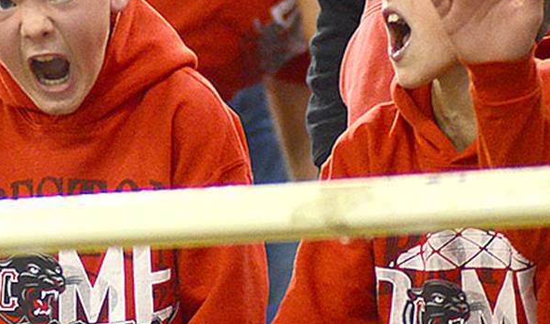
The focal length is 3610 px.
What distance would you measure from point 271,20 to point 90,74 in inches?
77.1

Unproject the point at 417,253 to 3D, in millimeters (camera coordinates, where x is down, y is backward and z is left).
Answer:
(119, -4660, -184)

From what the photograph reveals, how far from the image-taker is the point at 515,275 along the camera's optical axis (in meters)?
4.60

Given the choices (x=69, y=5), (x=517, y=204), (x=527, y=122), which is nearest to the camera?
(x=517, y=204)

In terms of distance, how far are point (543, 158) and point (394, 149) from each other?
54 centimetres

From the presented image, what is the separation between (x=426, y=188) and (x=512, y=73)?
3.15 feet

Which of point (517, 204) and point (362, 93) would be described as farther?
point (362, 93)

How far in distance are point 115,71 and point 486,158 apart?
1.13m

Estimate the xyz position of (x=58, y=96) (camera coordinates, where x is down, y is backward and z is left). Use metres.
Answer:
(-0.09, -5.17, 0.31)

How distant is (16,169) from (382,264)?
0.76 metres

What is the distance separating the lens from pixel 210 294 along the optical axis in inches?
195

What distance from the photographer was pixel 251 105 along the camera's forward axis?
795 centimetres

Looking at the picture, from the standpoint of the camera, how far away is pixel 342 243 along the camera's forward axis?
478 cm

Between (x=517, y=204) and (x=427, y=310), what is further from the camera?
(x=427, y=310)

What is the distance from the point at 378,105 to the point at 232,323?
0.37 m

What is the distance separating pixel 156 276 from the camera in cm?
500

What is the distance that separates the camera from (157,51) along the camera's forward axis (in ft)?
17.4

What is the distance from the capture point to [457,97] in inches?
184

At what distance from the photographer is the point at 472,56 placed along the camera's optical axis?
162 inches

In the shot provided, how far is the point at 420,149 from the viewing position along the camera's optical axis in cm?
468

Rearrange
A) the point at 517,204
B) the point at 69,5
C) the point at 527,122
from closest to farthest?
the point at 517,204
the point at 527,122
the point at 69,5

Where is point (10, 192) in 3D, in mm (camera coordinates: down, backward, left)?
(45, -5235, 384)
